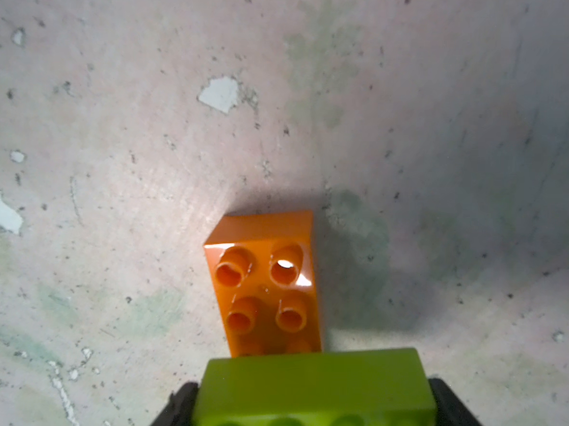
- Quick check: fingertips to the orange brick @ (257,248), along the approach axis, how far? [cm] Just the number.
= 1.3
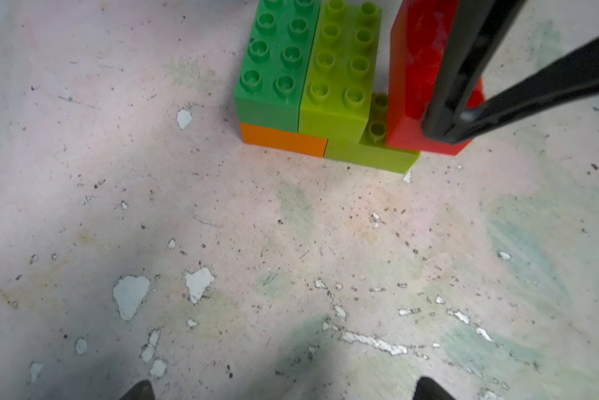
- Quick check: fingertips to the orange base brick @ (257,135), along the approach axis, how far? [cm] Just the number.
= 9.6
